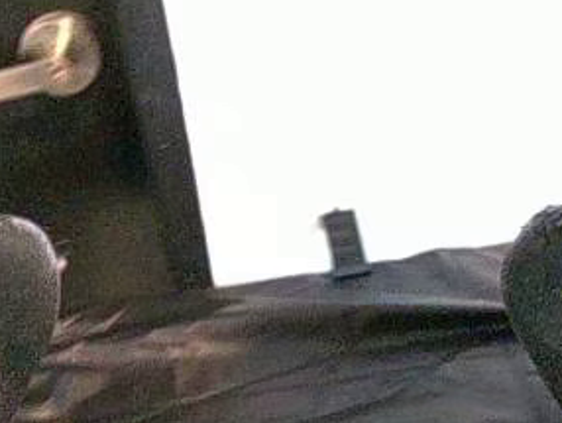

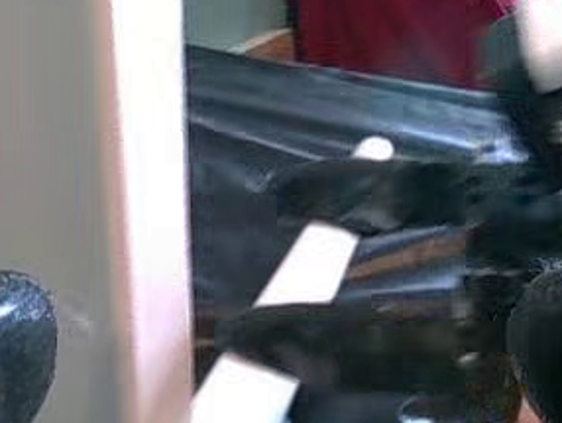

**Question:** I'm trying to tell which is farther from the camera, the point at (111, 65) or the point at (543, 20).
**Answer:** point at (543, 20)

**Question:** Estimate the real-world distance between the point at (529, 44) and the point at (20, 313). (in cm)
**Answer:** 17.8

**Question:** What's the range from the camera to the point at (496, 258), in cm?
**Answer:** 24.6

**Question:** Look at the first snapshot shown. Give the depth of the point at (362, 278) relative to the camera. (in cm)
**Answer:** 61.3

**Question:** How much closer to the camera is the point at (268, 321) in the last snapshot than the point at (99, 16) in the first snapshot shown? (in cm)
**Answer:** 36.6

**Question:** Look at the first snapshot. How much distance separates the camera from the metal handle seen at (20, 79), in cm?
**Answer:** 61.1

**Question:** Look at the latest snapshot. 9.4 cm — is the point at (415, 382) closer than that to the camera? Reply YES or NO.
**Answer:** NO

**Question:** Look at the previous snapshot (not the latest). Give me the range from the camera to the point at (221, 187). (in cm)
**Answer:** 60.1

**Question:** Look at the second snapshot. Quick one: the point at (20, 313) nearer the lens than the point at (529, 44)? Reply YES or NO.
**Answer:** YES

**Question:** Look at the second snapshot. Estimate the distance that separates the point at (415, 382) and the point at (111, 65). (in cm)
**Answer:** 11.8

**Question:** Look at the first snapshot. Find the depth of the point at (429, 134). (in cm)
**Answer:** 59.9

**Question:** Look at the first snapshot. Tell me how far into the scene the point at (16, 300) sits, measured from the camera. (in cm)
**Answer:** 8.7

